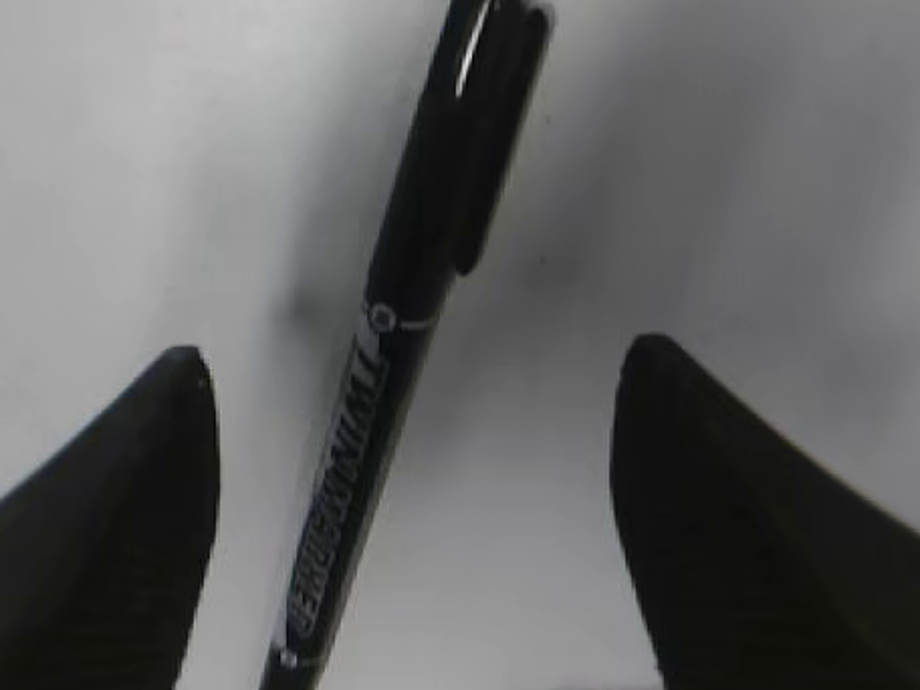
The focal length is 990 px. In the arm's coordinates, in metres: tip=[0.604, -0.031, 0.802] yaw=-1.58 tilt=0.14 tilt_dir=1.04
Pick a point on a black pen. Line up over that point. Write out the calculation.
Black pen: pixel (485, 69)
Spot straight below the gripper: (432, 346)
Offset right in the picture: about 0.006 m
Offset up in the picture: about 0.039 m
Picture right, in the arm's axes = (cos(yaw), sin(yaw)) = (cos(-1.58), sin(-1.58)) = (-0.009, -1.000)
Picture up, in the arm's axes = (-sin(yaw), cos(yaw)) = (1.000, -0.009)
Move = offset right * picture right + offset up * picture up = 0.006 * (-0.009, -1.000) + 0.039 * (1.000, -0.009) = (0.039, -0.006) m
New position = tip + move = (0.604, -0.031) + (0.039, -0.006) = (0.643, -0.037) m
Length of the move = sqrt(0.039^2 + (-0.006)^2) = 0.039 m
Lined up to begin with (within 0.02 m)? 0.039 >= 0.02, so no
